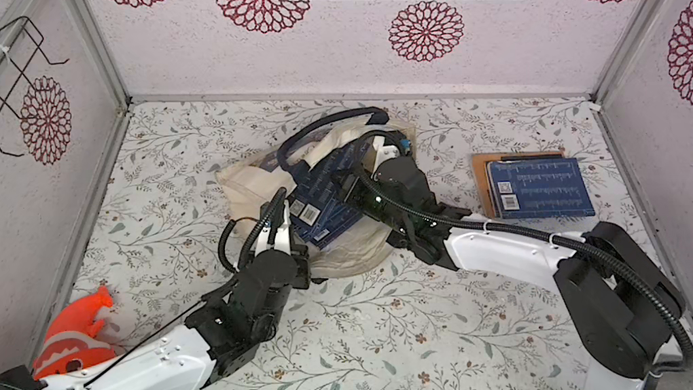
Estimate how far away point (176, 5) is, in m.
1.08
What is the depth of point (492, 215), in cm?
101.2
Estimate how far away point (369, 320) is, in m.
0.89
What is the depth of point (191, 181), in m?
1.08
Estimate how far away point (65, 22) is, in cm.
104.5
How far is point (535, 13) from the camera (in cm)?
111.0
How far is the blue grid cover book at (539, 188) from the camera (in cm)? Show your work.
True size: about 19.3 cm
Edge pixels: (491, 191), (587, 185)
Apparent size = sqrt((587 - 491)^2 + (191 - 185)^2) = 96 px
Focal length: about 510 px
Depth = focal length * true size / apparent size = 510 * 19.3 / 96 = 102.5 cm
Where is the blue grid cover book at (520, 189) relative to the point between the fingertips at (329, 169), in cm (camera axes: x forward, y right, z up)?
14.4, 38.5, -4.7
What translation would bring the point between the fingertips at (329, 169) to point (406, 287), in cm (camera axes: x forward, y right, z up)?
4.9, 14.2, -21.9
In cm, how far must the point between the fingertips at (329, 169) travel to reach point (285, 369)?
34.1
